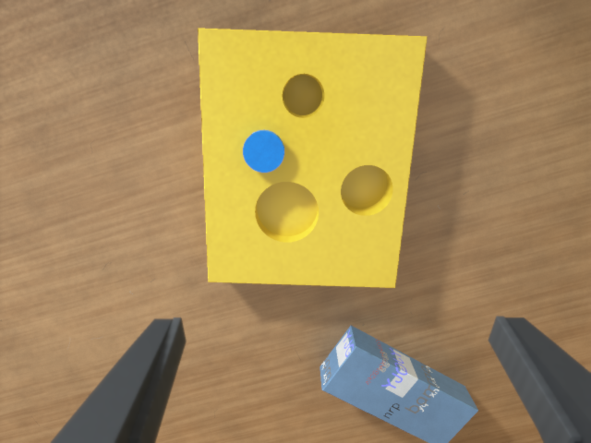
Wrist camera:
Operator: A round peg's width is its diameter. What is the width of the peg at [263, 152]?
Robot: ~2.7 cm.
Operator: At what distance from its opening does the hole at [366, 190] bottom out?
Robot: ~1.8 cm.
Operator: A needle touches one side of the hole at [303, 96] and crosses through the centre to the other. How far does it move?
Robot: ~2.7 cm.
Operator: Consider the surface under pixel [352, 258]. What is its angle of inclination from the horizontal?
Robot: ~0°.
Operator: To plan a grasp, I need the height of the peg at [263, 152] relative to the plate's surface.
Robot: ~0.7 cm.
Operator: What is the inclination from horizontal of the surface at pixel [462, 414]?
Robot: ~0°.
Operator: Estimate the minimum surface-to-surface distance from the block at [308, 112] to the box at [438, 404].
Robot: ~5.1 cm.
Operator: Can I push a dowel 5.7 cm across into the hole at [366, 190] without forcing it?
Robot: No.
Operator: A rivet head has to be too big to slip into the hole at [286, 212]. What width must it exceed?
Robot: ~4.5 cm.
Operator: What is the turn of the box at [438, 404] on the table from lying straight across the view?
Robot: ~31°.
